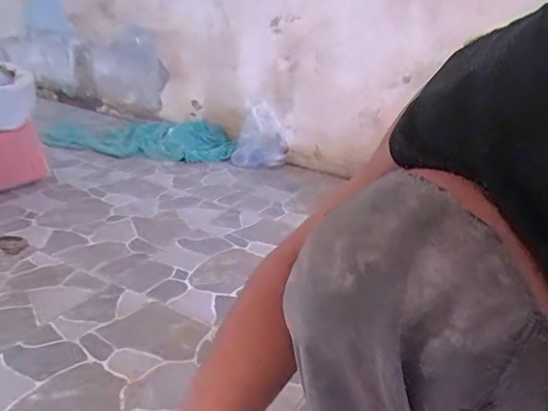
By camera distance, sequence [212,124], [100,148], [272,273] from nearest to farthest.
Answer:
1. [272,273]
2. [100,148]
3. [212,124]

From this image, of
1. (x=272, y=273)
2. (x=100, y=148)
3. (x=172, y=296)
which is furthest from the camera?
(x=100, y=148)

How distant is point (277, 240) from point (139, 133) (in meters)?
0.556

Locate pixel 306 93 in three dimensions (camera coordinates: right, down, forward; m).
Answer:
(0.091, -0.309, 1.353)

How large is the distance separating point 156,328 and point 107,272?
17.9 centimetres

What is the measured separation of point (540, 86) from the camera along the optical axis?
275 mm

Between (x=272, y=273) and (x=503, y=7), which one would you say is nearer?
(x=272, y=273)

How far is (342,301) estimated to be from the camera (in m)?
0.221

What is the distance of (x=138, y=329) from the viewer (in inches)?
29.98

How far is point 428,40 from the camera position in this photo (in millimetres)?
1333

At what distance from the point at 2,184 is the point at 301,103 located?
76.9cm

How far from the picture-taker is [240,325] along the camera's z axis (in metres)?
0.432

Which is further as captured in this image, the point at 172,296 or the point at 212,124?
the point at 212,124

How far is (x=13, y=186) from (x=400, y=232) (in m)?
1.085

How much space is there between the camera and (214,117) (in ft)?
4.844

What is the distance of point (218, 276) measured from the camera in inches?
36.02

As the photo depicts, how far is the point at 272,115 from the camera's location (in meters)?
1.344

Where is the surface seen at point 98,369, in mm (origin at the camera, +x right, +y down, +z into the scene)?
(-246, 230, 686)

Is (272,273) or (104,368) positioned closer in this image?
(272,273)

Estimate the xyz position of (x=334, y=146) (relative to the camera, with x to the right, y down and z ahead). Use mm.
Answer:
(176, -171, 1416)

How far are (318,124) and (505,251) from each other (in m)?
1.214

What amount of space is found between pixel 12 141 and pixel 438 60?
108.4 cm

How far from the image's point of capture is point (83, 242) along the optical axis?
3.117 feet
